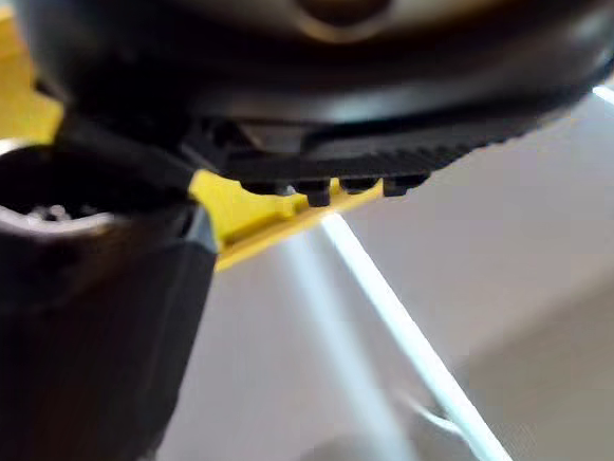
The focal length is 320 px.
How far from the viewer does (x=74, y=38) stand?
0.135ft

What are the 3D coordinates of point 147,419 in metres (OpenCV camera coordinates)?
(-0.037, 0.044, 0.073)

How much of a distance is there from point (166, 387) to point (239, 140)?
61 millimetres

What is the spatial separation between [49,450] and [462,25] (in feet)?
0.296

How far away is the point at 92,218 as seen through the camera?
50 mm

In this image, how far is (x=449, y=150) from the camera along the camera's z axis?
6.2 centimetres

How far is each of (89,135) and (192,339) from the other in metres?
0.057

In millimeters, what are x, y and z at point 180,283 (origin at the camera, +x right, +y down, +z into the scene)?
(-26, 11, 66)

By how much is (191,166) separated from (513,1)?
57 mm

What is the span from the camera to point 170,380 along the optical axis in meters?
0.078

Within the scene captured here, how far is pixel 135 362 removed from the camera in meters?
0.062

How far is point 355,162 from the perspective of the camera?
0.068 m

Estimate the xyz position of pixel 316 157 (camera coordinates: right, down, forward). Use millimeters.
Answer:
(2, -15, 65)

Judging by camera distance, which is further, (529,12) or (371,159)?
(371,159)

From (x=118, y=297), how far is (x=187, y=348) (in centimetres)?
4.0

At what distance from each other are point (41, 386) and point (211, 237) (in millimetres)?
41

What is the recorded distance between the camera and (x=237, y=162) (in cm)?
6.6

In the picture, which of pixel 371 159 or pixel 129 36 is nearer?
pixel 129 36

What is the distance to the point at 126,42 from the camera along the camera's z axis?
0.136ft

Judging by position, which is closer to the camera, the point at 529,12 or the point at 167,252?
the point at 529,12

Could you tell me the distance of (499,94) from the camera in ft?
0.162
